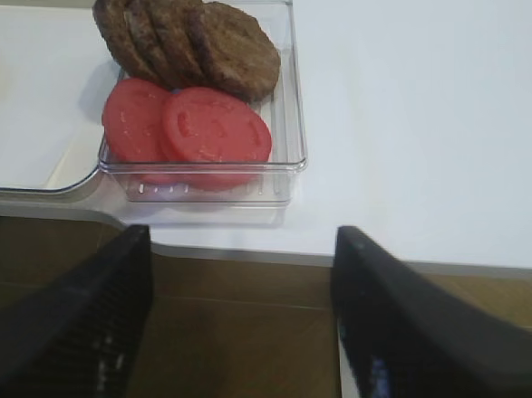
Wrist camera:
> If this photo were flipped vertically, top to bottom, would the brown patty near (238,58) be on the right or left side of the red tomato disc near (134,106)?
right
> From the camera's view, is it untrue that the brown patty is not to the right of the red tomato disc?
yes
